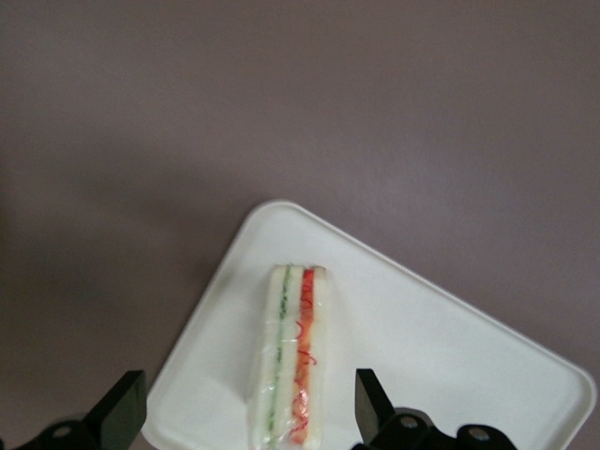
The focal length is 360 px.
Prompt: what is distance between point x=470, y=378 and the sandwich near x=292, y=352
Tell me briefly.
Response: Straight-line distance, point x=470, y=378 to the sandwich near x=292, y=352: 17.3 centimetres.

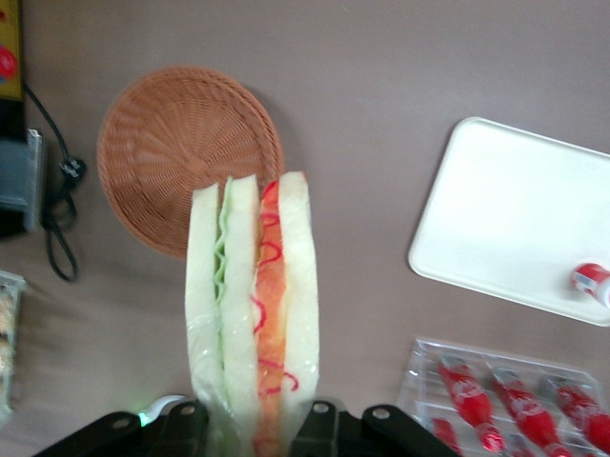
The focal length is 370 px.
Prompt: what is distance between point x=158, y=357 and the sandwich near x=253, y=305
Tell me briefly.
Response: Straight-line distance, point x=158, y=357 to the sandwich near x=253, y=305: 67.8 centimetres.

